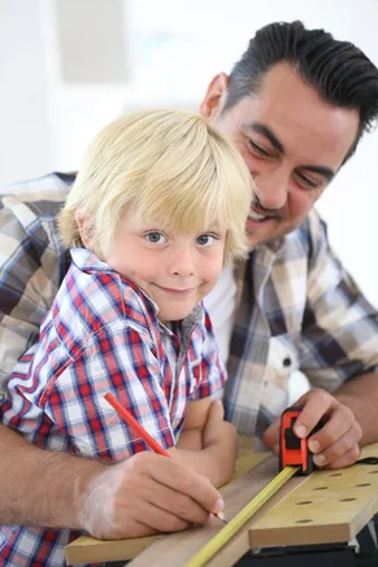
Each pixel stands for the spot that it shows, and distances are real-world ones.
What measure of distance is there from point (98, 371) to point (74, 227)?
0.80ft

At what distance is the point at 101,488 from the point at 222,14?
3764mm

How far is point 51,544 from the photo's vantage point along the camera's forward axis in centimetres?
119

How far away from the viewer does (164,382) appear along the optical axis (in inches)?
48.2

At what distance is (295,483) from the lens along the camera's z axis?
1.19m

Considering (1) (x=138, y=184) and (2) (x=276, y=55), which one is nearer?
(1) (x=138, y=184)

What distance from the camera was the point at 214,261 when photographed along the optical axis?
119cm

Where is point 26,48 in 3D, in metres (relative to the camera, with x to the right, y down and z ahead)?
(-0.49, -0.72, 2.97)

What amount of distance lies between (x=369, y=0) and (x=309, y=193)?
309 centimetres

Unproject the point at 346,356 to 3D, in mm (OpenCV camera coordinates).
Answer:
(291, 135, 1827)

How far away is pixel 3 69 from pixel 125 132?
75.4 inches

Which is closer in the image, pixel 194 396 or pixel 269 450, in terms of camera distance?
pixel 194 396

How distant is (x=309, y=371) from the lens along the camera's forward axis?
189cm

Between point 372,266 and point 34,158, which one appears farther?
point 372,266

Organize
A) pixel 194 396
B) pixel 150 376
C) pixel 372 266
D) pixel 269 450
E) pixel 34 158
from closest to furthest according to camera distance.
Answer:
pixel 150 376, pixel 194 396, pixel 269 450, pixel 34 158, pixel 372 266

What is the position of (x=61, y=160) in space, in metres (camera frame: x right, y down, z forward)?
(-0.39, -0.38, 3.04)

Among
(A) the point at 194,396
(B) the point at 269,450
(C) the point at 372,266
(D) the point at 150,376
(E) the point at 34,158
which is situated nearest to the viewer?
(D) the point at 150,376

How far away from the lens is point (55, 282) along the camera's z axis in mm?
1448

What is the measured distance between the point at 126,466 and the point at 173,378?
25 centimetres

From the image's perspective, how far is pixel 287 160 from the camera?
1.58 m

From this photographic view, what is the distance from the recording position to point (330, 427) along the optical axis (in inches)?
49.9

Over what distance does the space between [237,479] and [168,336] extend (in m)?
0.20

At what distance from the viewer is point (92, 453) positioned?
3.72ft
